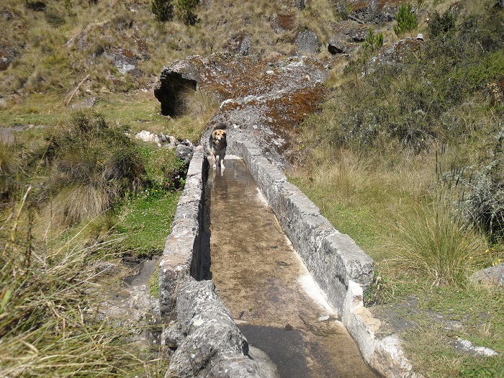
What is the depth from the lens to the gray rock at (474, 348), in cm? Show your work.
Edges: (455, 340), (497, 354)
True span across the view ~ 26.6 cm
Span in the image = sqrt((497 - 455)**2 + (354 - 340)**2) = 44 px
Focal length ~ 380 px
Distance from the camera = focal length * true span / span in the image = 380 * 26.6 / 44 = 229.7 cm
